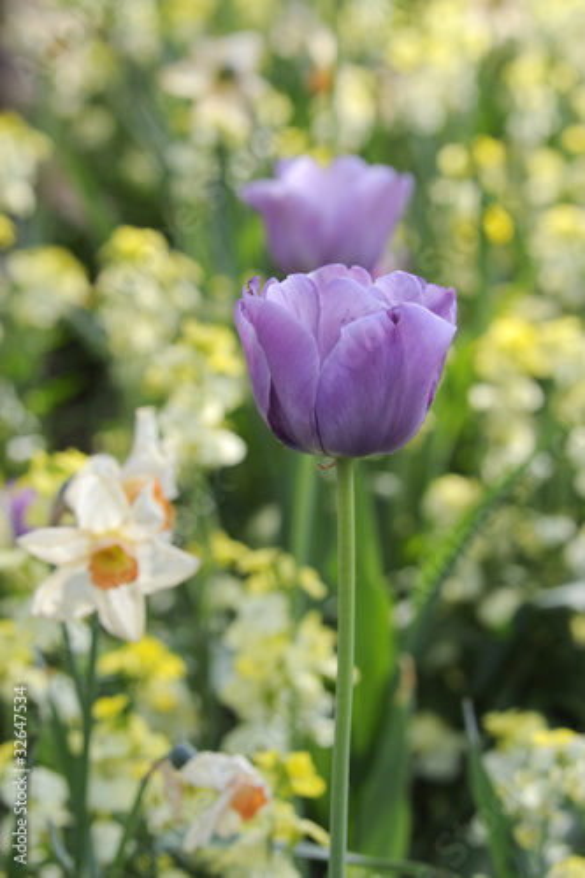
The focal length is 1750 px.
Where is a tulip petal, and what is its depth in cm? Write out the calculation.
Position in the image: (287, 373)
Endpoints: (267, 301), (304, 450)
Size in pixels = √((304 − 267)² + (450 − 301)²) = 154 px
True size ≈ 4.3 cm
Distance = focal length × true size / size in pixels = 1750 × 4.3 / 154 = 48.9 cm
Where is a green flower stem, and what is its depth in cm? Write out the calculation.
Position in the image: (303, 508)
Endpoints: (299, 564), (306, 455)
Size in pixels = √((306 − 299)² + (564 − 455)²) = 109 px
True size ≈ 4.8 cm
Distance = focal length × true size / size in pixels = 1750 × 4.8 / 109 = 77.1 cm
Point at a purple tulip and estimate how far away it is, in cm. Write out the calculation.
Position in the image: (345, 357)
Endpoints: (248, 362), (447, 350)
Size in pixels = √((447 − 248)² + (362 − 350)²) = 199 px
True size ≈ 5.6 cm
Distance = focal length × true size / size in pixels = 1750 × 5.6 / 199 = 49.2 cm
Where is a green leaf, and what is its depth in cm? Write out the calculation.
Position in the image: (369, 622)
Endpoints: (359, 467), (369, 748)
Size in pixels = √((369 − 359)² + (748 − 467)²) = 281 px
True size ≈ 12.9 cm
Distance = focal length × true size / size in pixels = 1750 × 12.9 / 281 = 80.3 cm
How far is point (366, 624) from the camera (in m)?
0.802
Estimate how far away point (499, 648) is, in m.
0.892
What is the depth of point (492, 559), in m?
0.965
